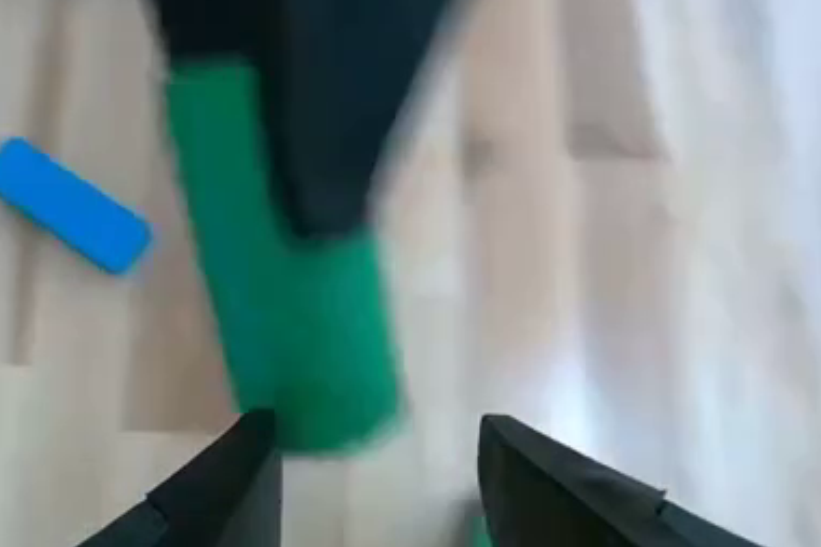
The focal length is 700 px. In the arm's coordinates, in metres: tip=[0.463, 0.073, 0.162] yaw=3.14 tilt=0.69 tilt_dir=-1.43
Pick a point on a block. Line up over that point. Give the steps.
Block: at (275, 299)
Where the gripper would land: (391, 439)
Error right in the image: about -0.016 m
Error up in the image: about 0.017 m
Image right, in the arm's axes = (cos(yaw), sin(yaw)) = (cos(3.14), sin(3.14)) = (-1.000, 0.002)
Image up, in the arm's axes = (-sin(yaw), cos(yaw)) = (-0.002, -1.000)
Move = error right * image right + error up * image up = -0.016 * (-1.000, 0.002) + 0.017 * (-0.002, -1.000) = (0.016, -0.017) m
Goal = tip + move = (0.463, 0.073) + (0.016, -0.017) = (0.479, 0.056) m
Length of the move = sqrt(0.016^2 + (-0.017)^2) = 0.023 m
Lined up before the move (within 0.02 m)? 0.023 >= 0.02, so no
